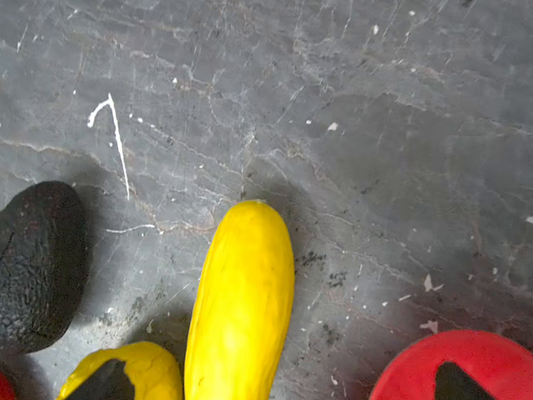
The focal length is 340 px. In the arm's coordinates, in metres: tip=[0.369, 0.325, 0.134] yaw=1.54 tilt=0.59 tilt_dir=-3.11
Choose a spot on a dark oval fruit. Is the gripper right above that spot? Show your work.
Dark oval fruit: at (33, 264)
Spot straight below the gripper: (292, 300)
Error right in the picture ≈ -0.143 m
Error up in the picture ≈ 0.020 m
Picture right, in the arm's axes = (cos(yaw), sin(yaw)) = (cos(1.54), sin(1.54)) = (0.031, 1.000)
Picture up, in the arm's axes = (-sin(yaw), cos(yaw)) = (-1.000, 0.031)
Move = error right × picture right + error up × picture up = -0.143 × (0.031, 1.000) + 0.020 × (-1.000, 0.031) = (-0.024, -0.142) m
New position = tip + move = (0.369, 0.325) + (-0.024, -0.142) = (0.345, 0.183) m
Distance to move = √((-0.024)² + (-0.142)²) = 0.144 m
Lined up (within 0.02 m)? 0.144 ≥ 0.02, so no
